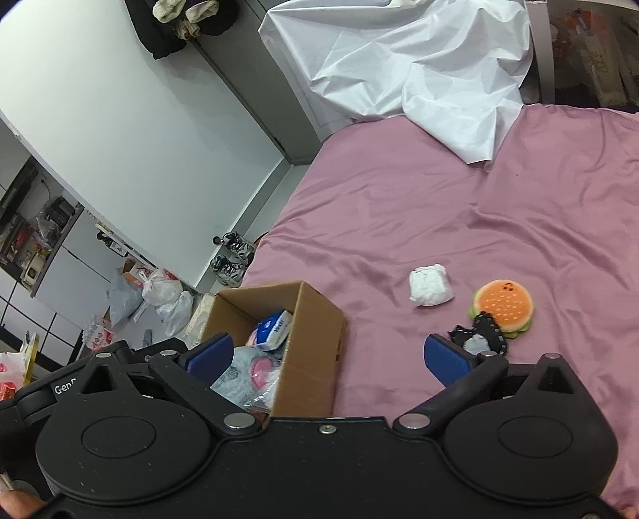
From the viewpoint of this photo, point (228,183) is 143.5cm away.
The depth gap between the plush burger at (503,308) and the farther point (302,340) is 4.7cm.
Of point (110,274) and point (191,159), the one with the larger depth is point (110,274).
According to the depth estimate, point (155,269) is 139.0cm from the camera.
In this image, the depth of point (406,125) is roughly 50.2cm.
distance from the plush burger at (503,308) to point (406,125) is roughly 40.5cm
